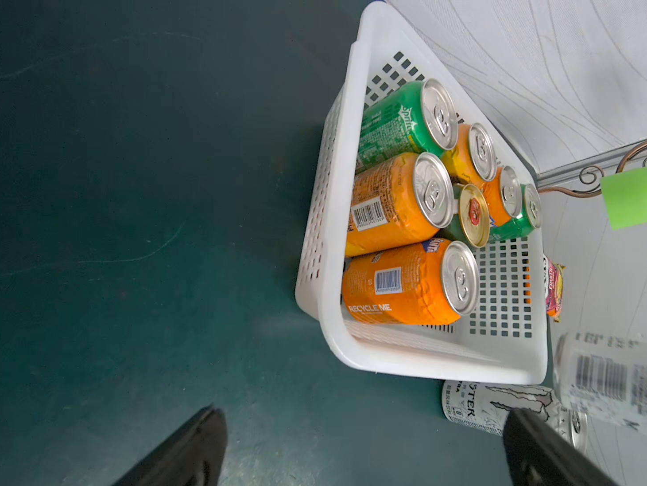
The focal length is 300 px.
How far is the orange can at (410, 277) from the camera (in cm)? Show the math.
Physical span ≈ 6.0 cm
Edge pixels: (410, 244), (410, 324)
Span in the image = 324 - 244 = 80 px
Depth = focal length × physical span / span in the image = 300 × 6.0 / 80 = 22.5 cm
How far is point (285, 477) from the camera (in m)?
0.237
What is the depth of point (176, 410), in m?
0.194
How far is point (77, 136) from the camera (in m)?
0.178
